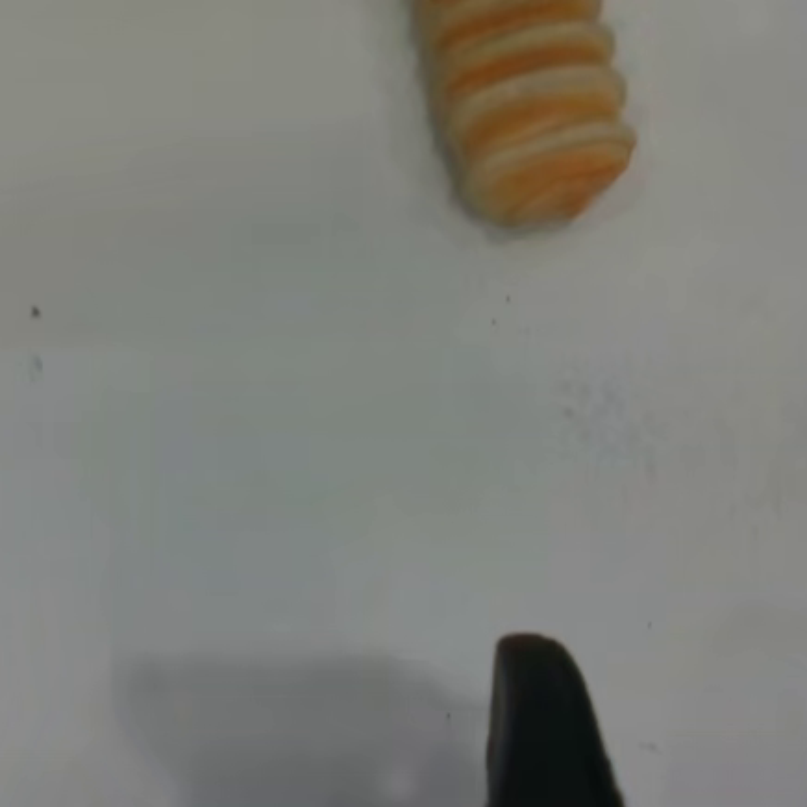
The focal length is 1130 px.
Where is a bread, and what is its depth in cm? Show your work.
Pixel: (526, 87)
Endpoints: (439, 118), (623, 88)
Span in pixels = √((623 − 439)² + (118 − 88)²) = 186 px
Actual span ≈ 6.2 cm
Distance = focal length × actual span ÷ span in pixels = 1130 × 6.2 ÷ 186 = 37.7 cm
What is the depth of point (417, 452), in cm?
39.6
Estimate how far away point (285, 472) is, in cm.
39.5
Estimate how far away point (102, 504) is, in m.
0.394
